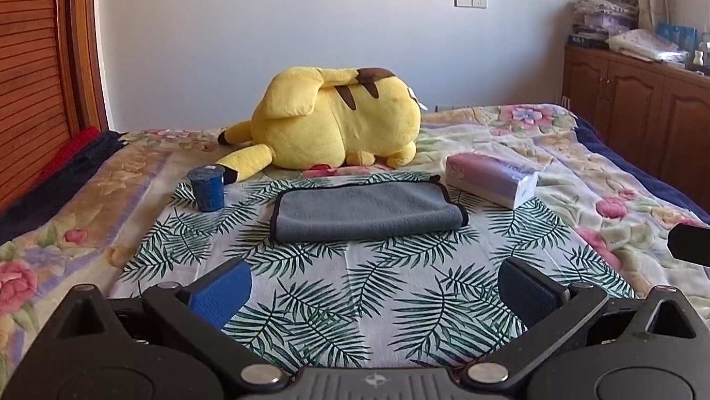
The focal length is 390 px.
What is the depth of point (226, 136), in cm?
96.0
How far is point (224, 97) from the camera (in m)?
1.797
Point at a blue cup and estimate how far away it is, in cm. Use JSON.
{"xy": [206, 179], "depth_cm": 59.9}
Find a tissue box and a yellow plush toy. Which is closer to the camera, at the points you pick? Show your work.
Tissue box: at (506, 183), depth ≈ 63.3 cm
Yellow plush toy: at (315, 116), depth ≈ 81.8 cm
Depths: 63.3 < 81.8
Closer to the camera: tissue box
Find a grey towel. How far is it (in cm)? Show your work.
Position in the image: (369, 211)
Opposite edges: (271, 219), (453, 204)
Span in pixels = √((453 − 271)² + (219 − 204)²) = 183 px
Actual span ≈ 28.6 cm
Distance = focal length × actual span / span in pixels = 390 × 28.6 / 183 = 61.0 cm
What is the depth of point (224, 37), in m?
1.681
